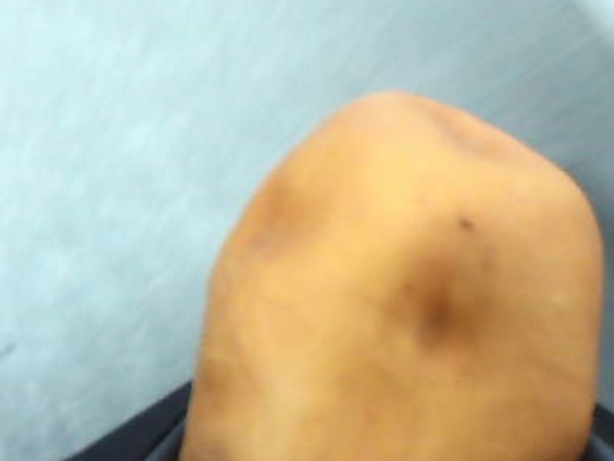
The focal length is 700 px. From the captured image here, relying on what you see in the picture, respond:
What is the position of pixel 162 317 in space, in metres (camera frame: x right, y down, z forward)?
(-0.043, 0.026, 0.215)

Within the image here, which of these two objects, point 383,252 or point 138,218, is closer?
point 383,252

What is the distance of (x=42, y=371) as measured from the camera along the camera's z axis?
22.1cm

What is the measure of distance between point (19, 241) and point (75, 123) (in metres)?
0.041

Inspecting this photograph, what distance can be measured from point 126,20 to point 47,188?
6.0 centimetres

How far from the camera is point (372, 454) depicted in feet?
0.252

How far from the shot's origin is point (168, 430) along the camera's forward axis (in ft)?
0.343

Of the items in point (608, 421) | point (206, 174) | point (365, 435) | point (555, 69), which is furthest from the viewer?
point (206, 174)

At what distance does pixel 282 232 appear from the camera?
0.088m

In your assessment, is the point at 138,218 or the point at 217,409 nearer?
the point at 217,409

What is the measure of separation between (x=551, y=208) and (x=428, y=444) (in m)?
0.035

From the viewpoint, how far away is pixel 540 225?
3.47 inches

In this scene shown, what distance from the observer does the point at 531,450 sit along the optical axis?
8.3 cm

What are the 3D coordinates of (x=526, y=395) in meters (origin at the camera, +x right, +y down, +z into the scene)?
(0.027, 0.020, 0.083)

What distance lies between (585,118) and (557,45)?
0.024 metres

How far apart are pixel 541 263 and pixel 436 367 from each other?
0.020 meters

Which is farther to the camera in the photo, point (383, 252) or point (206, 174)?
point (206, 174)

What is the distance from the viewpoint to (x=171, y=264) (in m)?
0.217

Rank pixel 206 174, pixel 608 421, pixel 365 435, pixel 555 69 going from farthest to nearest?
pixel 206 174 > pixel 555 69 > pixel 608 421 > pixel 365 435

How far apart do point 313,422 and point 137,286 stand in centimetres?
15.1

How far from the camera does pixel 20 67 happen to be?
0.244 m

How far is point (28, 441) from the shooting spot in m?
0.218

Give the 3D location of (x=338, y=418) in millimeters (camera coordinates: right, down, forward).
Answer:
(4, 21, 77)
